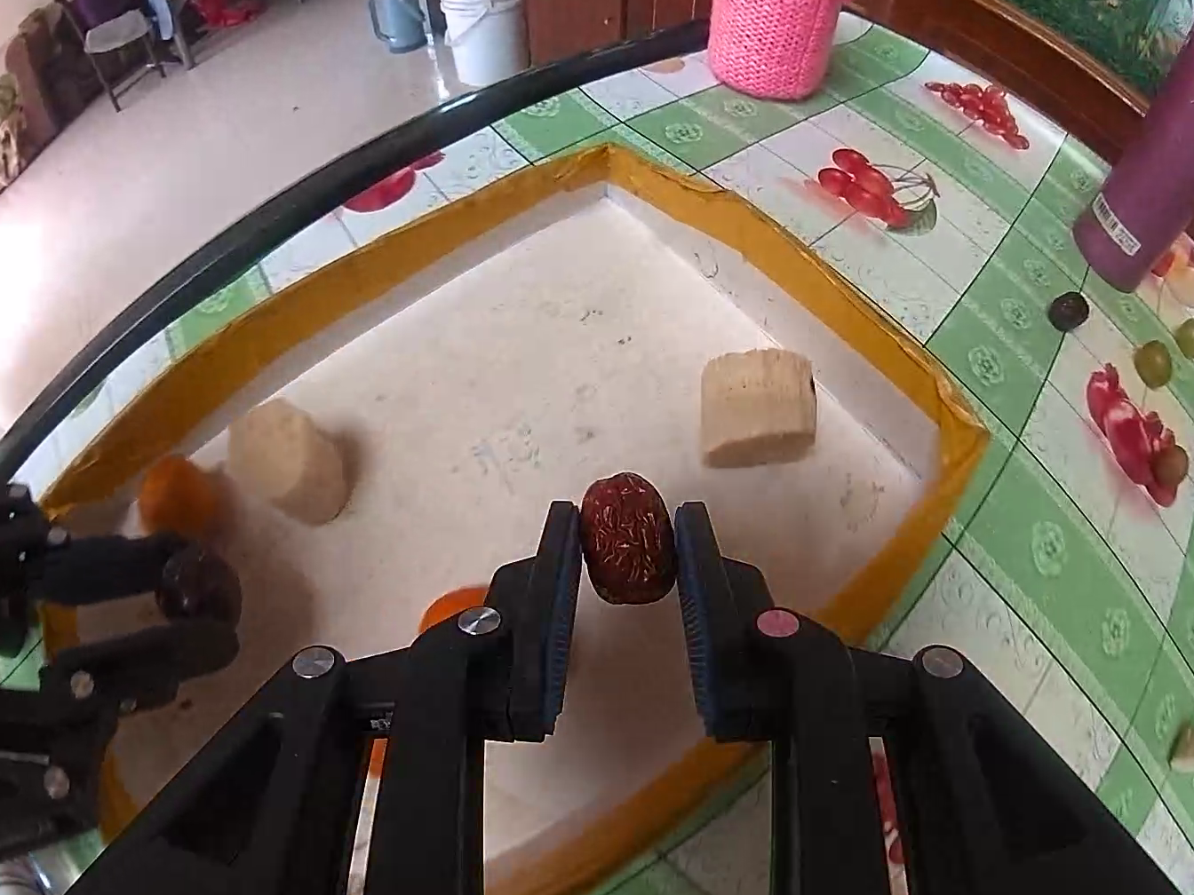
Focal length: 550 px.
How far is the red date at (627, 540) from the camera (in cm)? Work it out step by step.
Real span ≈ 2.9 cm
Edges: (616, 474), (638, 605)
Apparent span = sqrt((638 - 616)^2 + (605 - 474)^2) = 133 px
Depth = focal length * real span / apparent span = 550 * 2.9 / 133 = 12.0 cm
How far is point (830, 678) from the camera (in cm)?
6.2
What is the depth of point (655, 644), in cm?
14.5
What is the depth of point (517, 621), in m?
0.08
